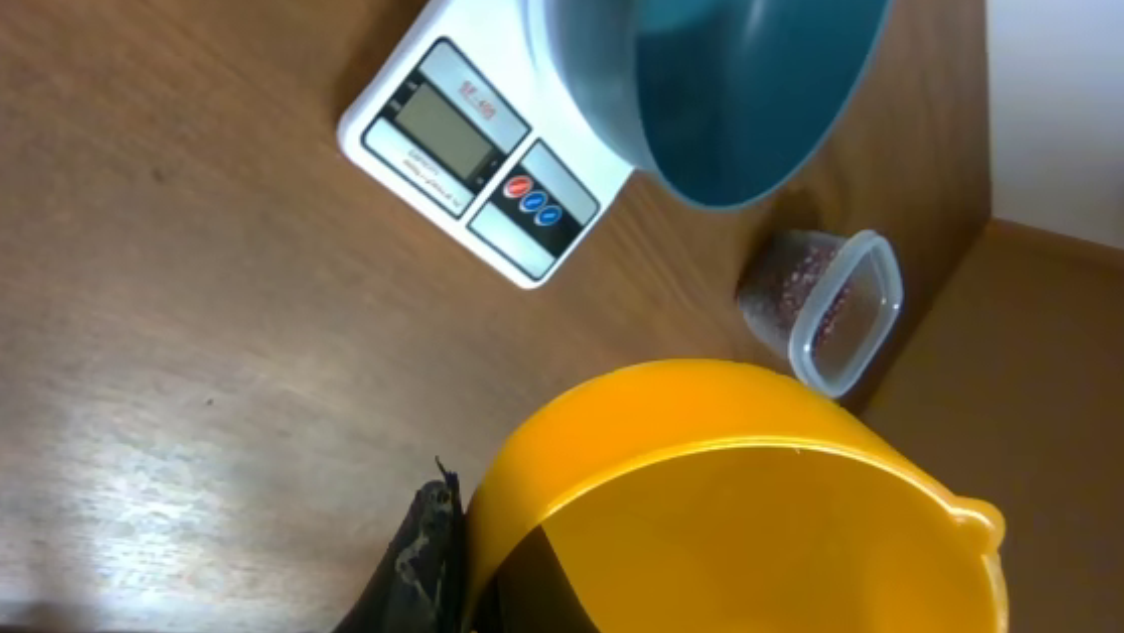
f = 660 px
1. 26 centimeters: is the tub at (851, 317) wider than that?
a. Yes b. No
b.
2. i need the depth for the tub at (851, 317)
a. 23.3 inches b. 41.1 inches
a.
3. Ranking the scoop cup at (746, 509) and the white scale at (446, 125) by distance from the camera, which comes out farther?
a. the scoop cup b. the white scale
b.
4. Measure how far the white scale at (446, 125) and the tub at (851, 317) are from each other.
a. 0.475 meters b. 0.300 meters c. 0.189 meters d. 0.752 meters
a.
